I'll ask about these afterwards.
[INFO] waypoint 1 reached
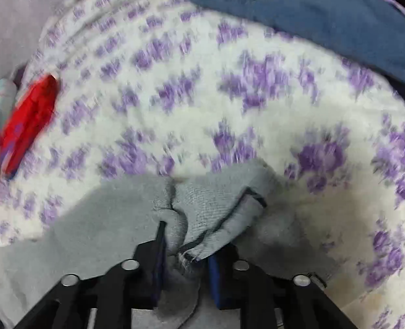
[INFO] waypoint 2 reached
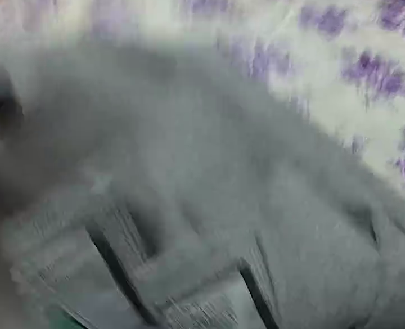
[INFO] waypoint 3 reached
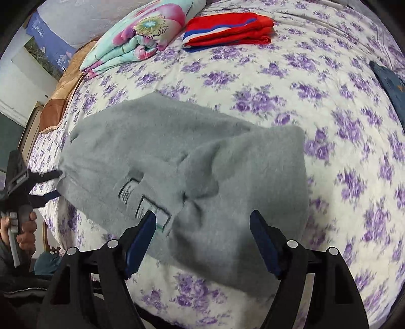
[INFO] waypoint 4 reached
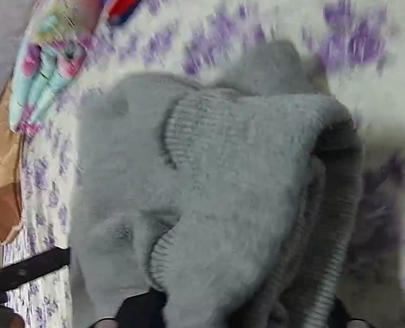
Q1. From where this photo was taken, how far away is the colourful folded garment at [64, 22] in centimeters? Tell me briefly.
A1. Looks like 38.6 centimetres.

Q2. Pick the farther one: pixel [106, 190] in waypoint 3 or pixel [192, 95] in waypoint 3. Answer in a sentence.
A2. The farther one is pixel [192, 95] in waypoint 3.

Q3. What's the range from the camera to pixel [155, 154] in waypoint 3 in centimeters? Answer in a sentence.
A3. The camera is 21.2 centimetres from pixel [155, 154] in waypoint 3.

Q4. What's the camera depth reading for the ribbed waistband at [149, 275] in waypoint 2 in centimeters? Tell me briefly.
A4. 14.1 centimetres or so.

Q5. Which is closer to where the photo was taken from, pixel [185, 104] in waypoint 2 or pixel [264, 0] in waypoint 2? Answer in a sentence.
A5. Pixel [185, 104] in waypoint 2 sits closer.

